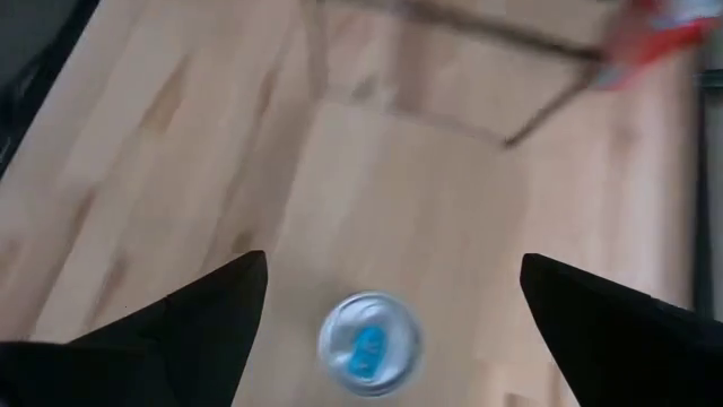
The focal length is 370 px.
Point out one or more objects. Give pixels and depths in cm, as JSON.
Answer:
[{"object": "blue can", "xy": [369, 341], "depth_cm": 31.3}]

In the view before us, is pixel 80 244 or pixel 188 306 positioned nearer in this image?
pixel 188 306

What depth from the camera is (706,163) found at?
424 millimetres

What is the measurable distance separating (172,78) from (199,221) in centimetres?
16.8

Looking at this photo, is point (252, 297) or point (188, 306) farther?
point (252, 297)

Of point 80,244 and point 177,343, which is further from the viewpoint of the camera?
point 80,244

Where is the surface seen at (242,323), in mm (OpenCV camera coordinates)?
(-30, 29, 88)

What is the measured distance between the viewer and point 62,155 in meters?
0.372

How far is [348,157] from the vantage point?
353 millimetres

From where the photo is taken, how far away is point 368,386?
0.304 m

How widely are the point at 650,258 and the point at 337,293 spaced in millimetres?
349

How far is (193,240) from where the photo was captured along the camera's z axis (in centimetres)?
36.3

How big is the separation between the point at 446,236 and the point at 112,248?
1.065 feet

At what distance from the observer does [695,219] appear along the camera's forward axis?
412 millimetres

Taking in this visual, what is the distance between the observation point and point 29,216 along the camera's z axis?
13.96 inches

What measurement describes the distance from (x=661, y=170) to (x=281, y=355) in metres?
0.469

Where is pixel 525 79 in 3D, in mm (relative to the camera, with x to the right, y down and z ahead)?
(193, -152, 447)

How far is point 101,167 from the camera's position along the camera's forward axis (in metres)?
0.373
